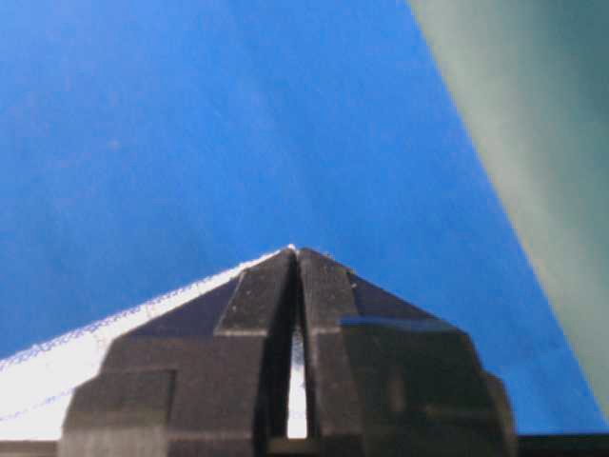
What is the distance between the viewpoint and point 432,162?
11.92 inches

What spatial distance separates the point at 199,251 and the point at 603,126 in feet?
0.669

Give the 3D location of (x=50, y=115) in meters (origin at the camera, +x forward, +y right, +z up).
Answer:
(0.292, -0.118, 0.057)

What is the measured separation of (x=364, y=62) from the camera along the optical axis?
1.044 ft

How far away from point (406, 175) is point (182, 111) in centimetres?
11.3

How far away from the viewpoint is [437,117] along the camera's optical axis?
1.022ft

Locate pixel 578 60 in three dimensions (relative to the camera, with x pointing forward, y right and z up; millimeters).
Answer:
(309, 139, 88)

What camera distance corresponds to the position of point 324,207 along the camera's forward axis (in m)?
0.289

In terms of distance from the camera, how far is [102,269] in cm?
27.0

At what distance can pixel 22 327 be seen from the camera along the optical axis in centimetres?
25.9

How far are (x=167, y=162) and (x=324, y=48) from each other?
0.102m

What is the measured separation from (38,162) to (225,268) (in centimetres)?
10.0

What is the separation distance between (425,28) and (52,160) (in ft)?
0.651

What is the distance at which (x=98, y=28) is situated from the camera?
1.017ft

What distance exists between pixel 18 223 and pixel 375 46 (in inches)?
7.65

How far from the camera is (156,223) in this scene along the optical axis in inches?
10.97

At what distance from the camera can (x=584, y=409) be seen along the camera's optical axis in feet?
0.887

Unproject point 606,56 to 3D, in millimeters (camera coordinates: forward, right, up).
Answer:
(310, 154, 91)
